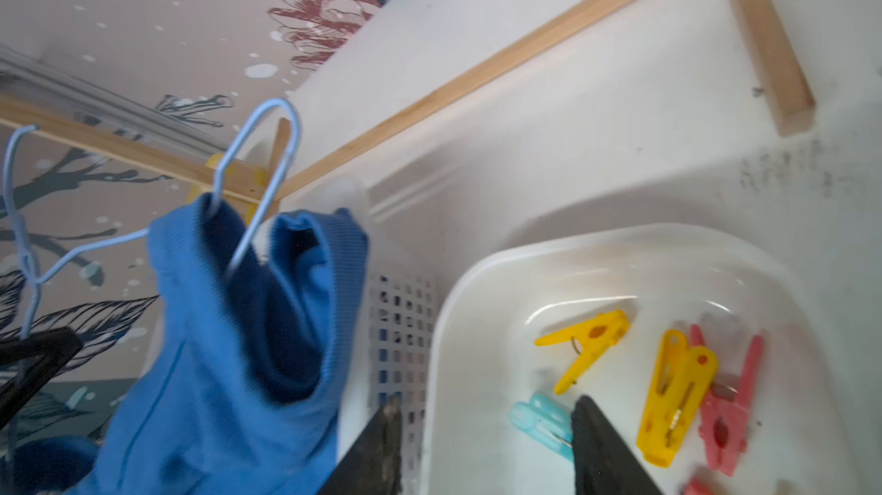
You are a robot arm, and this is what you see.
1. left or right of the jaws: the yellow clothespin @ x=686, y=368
Right, that's it.
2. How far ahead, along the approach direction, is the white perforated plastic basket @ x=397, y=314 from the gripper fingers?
Something like 10.2 centimeters.
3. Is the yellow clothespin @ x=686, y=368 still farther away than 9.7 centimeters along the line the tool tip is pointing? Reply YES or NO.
NO.
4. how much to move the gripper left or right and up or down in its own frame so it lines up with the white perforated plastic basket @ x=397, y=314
Shift 5.6 centimeters to the left and 5.6 centimeters down.
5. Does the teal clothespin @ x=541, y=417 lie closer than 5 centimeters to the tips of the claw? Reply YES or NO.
NO.
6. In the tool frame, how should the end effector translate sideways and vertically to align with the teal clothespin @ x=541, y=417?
To center the teal clothespin @ x=541, y=417 on the tool axis, the gripper moves 2.9 centimeters to the right and 7.9 centimeters down.
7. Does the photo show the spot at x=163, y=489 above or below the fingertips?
The spot at x=163, y=489 appears below the fingertips in the photo.
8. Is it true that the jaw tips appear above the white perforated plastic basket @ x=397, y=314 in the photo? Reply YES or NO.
NO.
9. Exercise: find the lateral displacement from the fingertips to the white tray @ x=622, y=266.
Should be 6.4 centimeters to the right.
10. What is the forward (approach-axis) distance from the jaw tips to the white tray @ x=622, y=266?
The white tray @ x=622, y=266: 7.2 centimeters.
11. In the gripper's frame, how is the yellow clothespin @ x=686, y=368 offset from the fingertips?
Measured from the fingertips in the tool frame, the yellow clothespin @ x=686, y=368 lies 9.0 centimeters to the right, 3.7 centimeters down and 4.8 centimeters forward.
